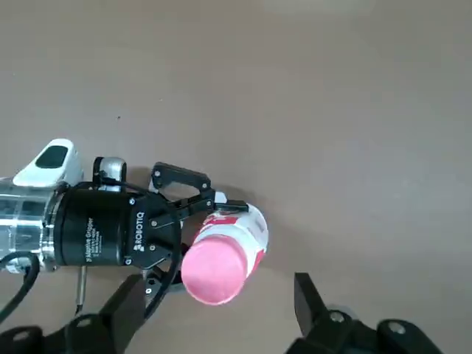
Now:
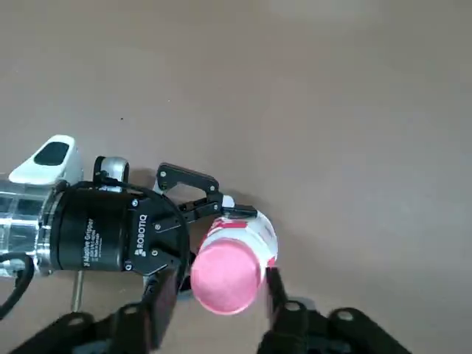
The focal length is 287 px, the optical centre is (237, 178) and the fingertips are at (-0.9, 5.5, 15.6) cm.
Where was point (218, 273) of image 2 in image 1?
[208, 267]
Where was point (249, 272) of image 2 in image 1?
[237, 265]
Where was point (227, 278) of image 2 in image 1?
[216, 271]
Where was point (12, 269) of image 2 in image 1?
[20, 266]
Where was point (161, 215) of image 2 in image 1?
[157, 212]
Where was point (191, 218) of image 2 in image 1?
[185, 215]
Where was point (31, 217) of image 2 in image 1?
[35, 218]
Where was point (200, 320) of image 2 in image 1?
[192, 309]
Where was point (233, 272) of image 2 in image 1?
[222, 266]
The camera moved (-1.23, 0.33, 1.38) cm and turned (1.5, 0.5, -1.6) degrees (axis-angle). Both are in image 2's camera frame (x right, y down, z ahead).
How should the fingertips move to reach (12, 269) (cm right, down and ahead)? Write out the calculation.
In image 1: (20, 266)
Lens distortion: small
Corrected for the turn = (20, 266) rotated by (-1.5, -0.5, 1.6) degrees = (12, 269)
Shift in x = 12 - 12 = 0 px, too small to triangulate
Estimated depth: about 20.8 cm
Right of the camera: about -16.5 cm
Down from the camera: about 6.7 cm
From the fingertips = (right, down, depth) - fingertips = (-16.5, 6.7, 20.8) - (-0.9, 5.5, 15.6) = (-15.6, 1.2, 5.2) cm
Is that point where the fingertips would close? no
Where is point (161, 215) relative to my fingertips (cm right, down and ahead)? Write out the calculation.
In image 1: (157, 212)
Lens distortion: small
Corrected for the turn = (157, 212) rotated by (-1.5, -0.5, 1.6) degrees = (153, 217)
Shift in x = 153 - 161 = -8 px, too small to triangulate
Estimated depth: about 24.6 cm
Right of the camera = (x - centre x) * depth / focal length = (161 - 237) * 24.6 / 287 = -6.5 cm
Down from the camera = (y - centre y) * depth / focal length = (215 - 178) * 24.6 / 287 = 3.2 cm
From the fingertips = (right, down, depth) - fingertips = (-6.5, 3.2, 24.6) - (-0.9, 5.5, 15.6) = (-5.6, -2.3, 9.0) cm
Is that point where the fingertips would close? no
